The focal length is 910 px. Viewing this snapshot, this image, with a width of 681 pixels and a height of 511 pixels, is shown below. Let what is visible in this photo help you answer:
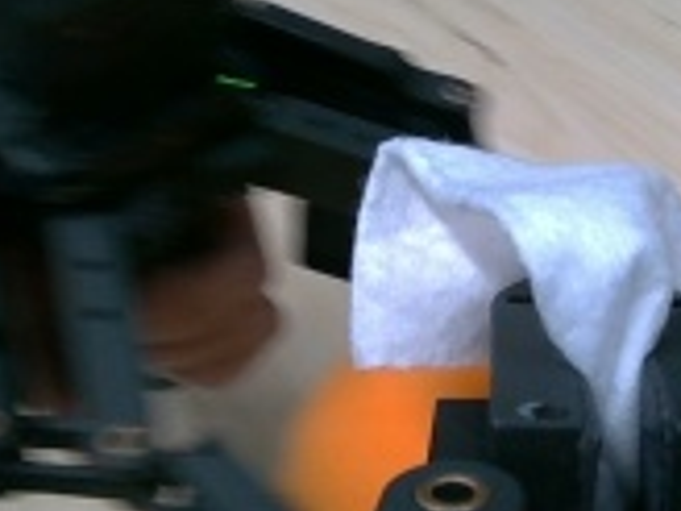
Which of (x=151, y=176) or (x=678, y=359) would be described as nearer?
(x=678, y=359)

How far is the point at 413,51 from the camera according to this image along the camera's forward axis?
1.437ft

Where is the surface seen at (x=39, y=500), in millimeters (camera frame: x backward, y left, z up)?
(-287, 88, -74)

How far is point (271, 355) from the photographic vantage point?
30.9cm

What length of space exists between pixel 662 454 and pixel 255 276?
0.529 ft

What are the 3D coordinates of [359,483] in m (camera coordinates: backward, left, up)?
(-0.113, -0.003, -0.028)

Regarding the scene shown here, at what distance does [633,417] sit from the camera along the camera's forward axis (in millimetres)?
83

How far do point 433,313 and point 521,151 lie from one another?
0.869ft

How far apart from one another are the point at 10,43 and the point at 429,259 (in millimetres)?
98

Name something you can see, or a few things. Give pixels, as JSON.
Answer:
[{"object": "white wipe", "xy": [533, 255]}]

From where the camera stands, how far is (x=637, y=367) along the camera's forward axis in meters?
0.083

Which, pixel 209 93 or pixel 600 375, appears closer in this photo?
pixel 600 375

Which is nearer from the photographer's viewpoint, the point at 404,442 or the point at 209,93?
the point at 404,442

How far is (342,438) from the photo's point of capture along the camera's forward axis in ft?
0.384

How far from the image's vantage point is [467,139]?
199mm

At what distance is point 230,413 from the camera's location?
11.61 inches

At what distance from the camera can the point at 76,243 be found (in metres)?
0.167
